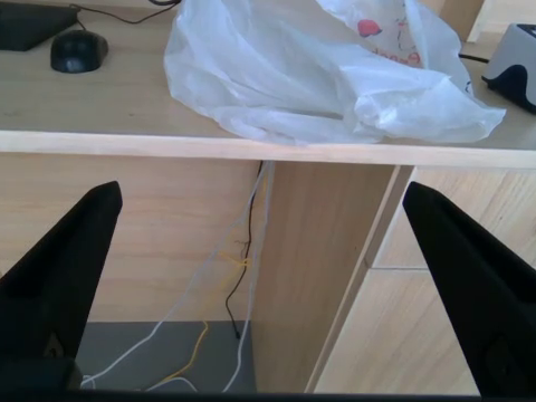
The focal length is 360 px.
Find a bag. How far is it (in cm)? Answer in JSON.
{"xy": [316, 61], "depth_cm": 23.0}
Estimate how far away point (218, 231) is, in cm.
97.2
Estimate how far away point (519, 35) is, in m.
0.40
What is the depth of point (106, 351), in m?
1.11
